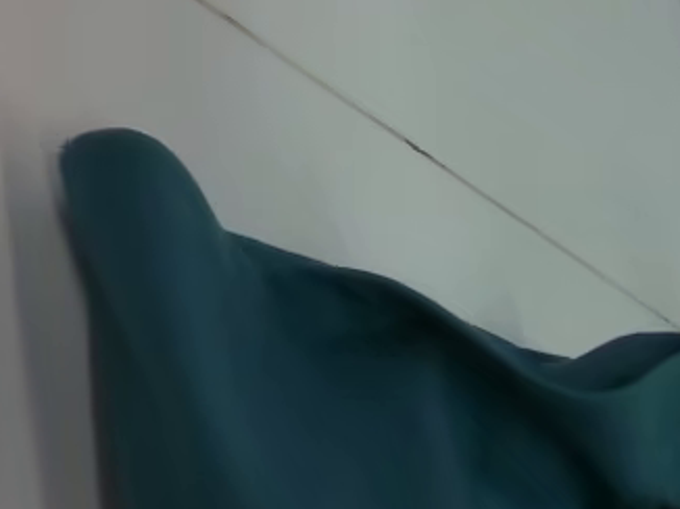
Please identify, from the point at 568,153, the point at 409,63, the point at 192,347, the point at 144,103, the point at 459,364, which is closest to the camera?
the point at 192,347

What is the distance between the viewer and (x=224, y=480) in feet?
0.979

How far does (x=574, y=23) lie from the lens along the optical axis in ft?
2.389

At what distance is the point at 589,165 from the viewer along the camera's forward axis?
26.07 inches

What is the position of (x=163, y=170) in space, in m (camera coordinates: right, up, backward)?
(-0.044, 0.021, -0.326)

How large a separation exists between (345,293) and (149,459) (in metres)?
0.108

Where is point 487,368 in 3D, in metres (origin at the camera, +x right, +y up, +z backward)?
(0.047, -0.037, -0.408)

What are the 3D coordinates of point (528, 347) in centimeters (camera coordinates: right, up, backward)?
(7.6, -3.8, -51.0)

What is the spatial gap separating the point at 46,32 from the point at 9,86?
26mm

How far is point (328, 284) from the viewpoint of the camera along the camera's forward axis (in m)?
0.385

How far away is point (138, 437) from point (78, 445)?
15mm

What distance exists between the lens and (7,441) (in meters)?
0.276

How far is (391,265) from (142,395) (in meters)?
0.154

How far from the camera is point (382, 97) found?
1.593 feet

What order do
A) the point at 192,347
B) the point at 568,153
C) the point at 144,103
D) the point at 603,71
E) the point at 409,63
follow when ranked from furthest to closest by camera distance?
the point at 603,71
the point at 568,153
the point at 409,63
the point at 144,103
the point at 192,347

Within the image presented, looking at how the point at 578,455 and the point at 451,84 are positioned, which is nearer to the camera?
the point at 578,455

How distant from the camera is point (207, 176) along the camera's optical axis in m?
0.370

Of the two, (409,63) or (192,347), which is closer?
(192,347)

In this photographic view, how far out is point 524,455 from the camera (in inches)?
16.42

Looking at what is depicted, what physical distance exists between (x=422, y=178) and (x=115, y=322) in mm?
201

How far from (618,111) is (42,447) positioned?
52.8cm

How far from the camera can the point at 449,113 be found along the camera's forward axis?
531 mm

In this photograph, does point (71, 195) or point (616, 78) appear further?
point (616, 78)
